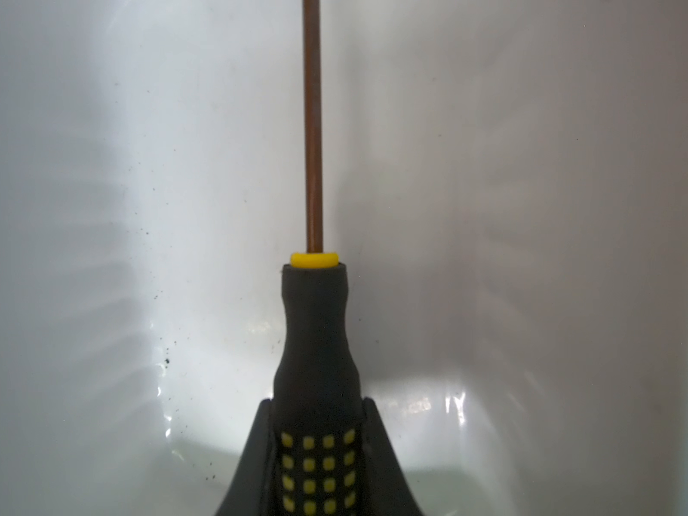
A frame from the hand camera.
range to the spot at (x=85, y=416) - 4.1 in.
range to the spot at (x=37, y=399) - 3.7 in.
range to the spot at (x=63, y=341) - 3.9 in.
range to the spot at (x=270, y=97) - 4.1 in.
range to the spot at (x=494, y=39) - 3.4 in.
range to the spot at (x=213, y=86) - 4.2 in.
